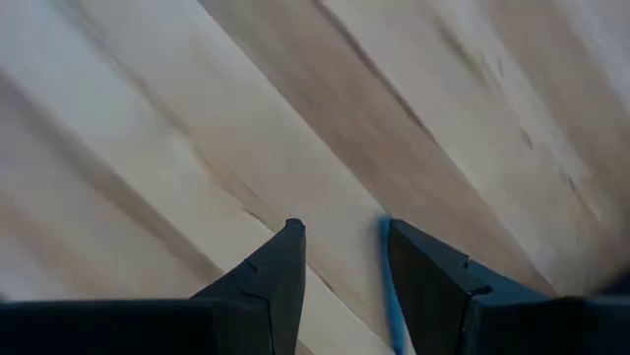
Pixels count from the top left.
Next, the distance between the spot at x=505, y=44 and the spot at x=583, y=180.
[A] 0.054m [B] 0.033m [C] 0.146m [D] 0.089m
[D]
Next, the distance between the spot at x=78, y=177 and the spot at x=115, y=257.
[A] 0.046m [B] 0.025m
[A]
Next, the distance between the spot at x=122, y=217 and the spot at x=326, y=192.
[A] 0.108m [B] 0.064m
[A]
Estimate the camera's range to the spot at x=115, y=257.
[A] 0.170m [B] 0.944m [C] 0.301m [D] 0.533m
[A]
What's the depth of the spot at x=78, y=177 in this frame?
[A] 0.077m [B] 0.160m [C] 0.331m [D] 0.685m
[B]
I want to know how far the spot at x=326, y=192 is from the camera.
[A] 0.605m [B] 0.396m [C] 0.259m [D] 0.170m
[D]
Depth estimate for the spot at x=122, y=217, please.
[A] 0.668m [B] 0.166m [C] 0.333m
[B]
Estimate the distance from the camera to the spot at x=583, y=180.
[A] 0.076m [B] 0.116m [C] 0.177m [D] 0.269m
[C]
